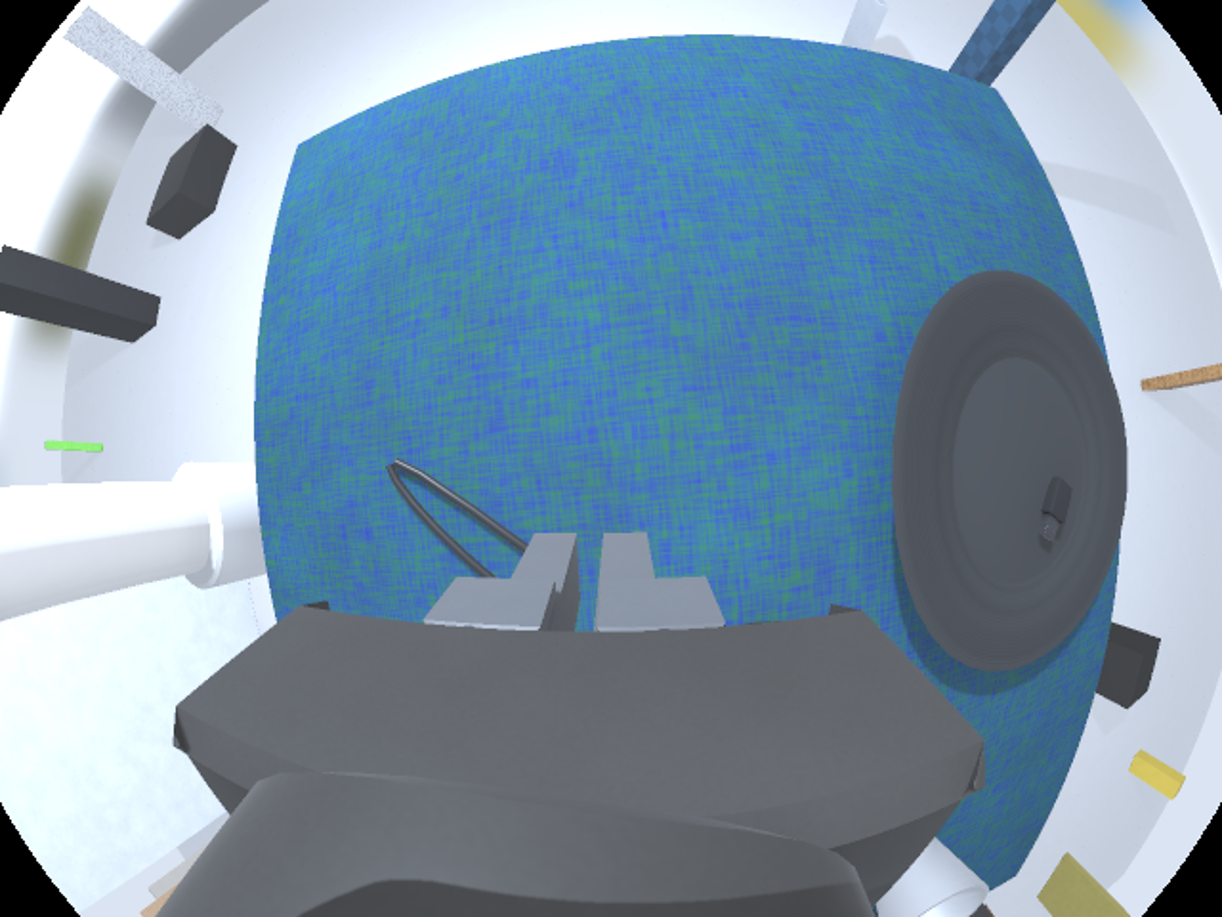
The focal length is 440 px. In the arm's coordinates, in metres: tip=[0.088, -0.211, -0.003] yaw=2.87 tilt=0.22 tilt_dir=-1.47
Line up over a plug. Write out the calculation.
Plug: pixel (1054, 507)
Spot straight below the gripper: (607, 542)
Error right in the image ≈ 0.252 m
Error up in the image ≈ 0.003 m
Image right, in the arm's axes = (cos(yaw), sin(yaw)) = (cos(2.87), sin(2.87)) = (-0.963, 0.268)
Image up, in the arm's axes = (-sin(yaw), cos(yaw)) = (-0.268, -0.963)
Move = error right * image right + error up * image up = 0.252 * (-0.963, 0.268) + 0.003 * (-0.268, -0.963) = (-0.243, 0.065) m
Goal = tip + move = (0.088, -0.211) + (-0.243, 0.065) = (-0.155, -0.146) m
Distance to move = sqrt((-0.243)^2 + 0.065^2) = 0.252 m
Lined up already (within 0.02 m)? 0.252 >= 0.02, so no
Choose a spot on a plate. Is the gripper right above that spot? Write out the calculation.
Plate: pixel (995, 467)
Spot straight below the gripper: (607, 542)
Error right in the image ≈ 0.205 m
Error up in the image ≈ 0.027 m
Image right, in the arm's axes = (cos(yaw), sin(yaw)) = (cos(2.87), sin(2.87)) = (-0.963, 0.268)
Image up, in the arm's axes = (-sin(yaw), cos(yaw)) = (-0.268, -0.963)
Move = error right * image right + error up * image up = 0.205 * (-0.963, 0.268) + 0.027 * (-0.268, -0.963) = (-0.205, 0.029) m
Goal = tip + move = (0.088, -0.211) + (-0.205, 0.029) = (-0.117, -0.182) m
Distance to move = sqrt((-0.205)^2 + 0.029^2) = 0.207 m
Lined up (within 0.02 m)? 0.207 >= 0.02, so no
